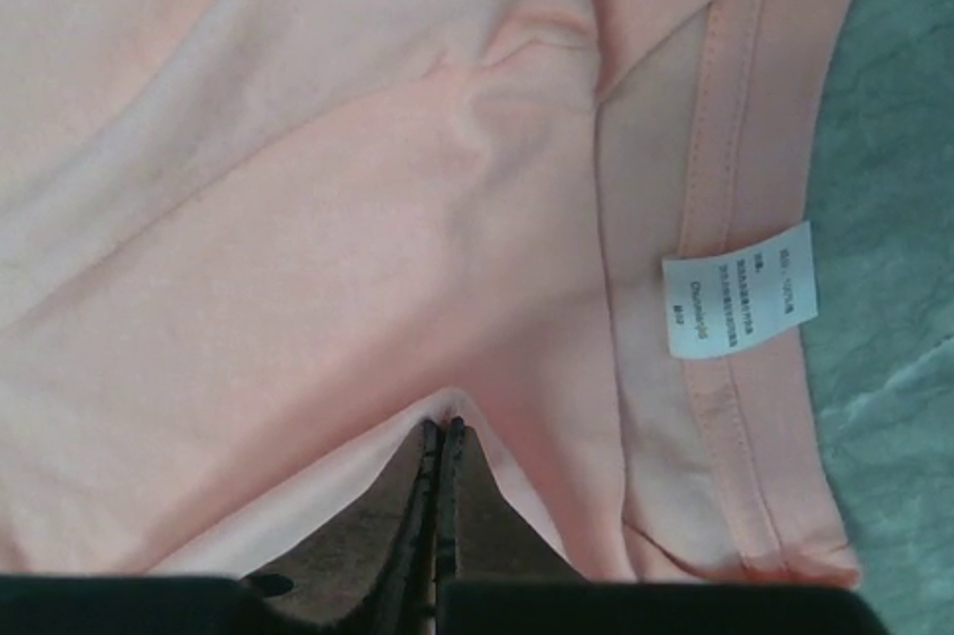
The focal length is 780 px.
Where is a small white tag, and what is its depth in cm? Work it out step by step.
Pixel: (738, 300)
Endpoints: (667, 314), (812, 276)
Size in pixels = √((812 − 667)² + (314 − 276)²) = 150 px
Real size ≈ 3.5 cm
Distance from the camera = focal length × real size / size in pixels = 780 × 3.5 / 150 = 18.2 cm
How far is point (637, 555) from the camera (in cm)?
21.8
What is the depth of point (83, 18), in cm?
16.7
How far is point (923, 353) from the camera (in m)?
0.187
